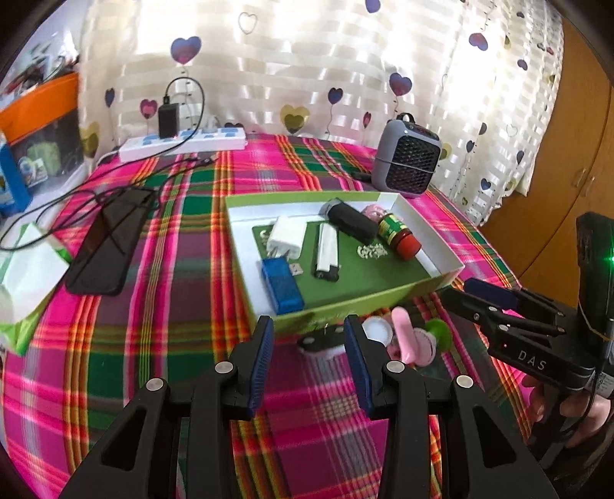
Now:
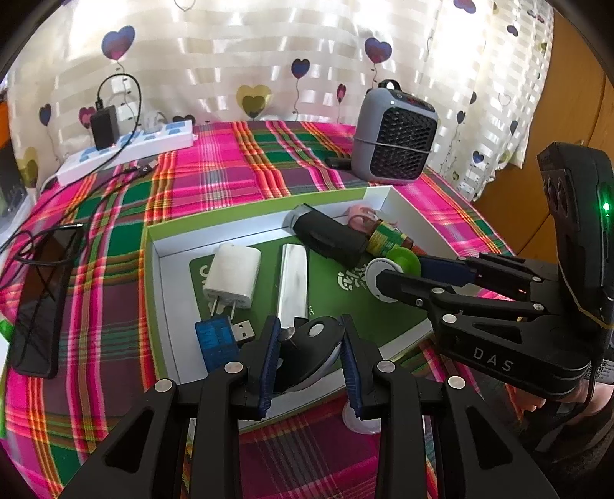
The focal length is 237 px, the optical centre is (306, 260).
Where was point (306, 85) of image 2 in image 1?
[338, 111]
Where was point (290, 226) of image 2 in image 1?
[325, 213]
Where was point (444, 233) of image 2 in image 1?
[443, 236]
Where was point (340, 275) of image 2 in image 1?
[359, 248]
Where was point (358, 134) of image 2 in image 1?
[378, 155]
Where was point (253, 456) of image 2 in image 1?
[292, 354]
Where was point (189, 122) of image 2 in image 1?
[241, 129]
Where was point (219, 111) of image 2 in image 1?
[265, 124]
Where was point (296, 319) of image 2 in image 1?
[331, 266]
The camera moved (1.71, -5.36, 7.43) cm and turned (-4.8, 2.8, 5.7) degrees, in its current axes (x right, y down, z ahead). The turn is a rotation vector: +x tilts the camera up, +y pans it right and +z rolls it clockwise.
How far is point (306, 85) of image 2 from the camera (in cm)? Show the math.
Match in image 1: (338, 111)
Lens distortion: too large to triangulate
Depth by eye ≈ 37.9 cm
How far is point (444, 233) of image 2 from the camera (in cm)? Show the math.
Match in image 1: (443, 236)
Lens distortion: too large to triangulate
Depth by eye ≈ 25.9 cm
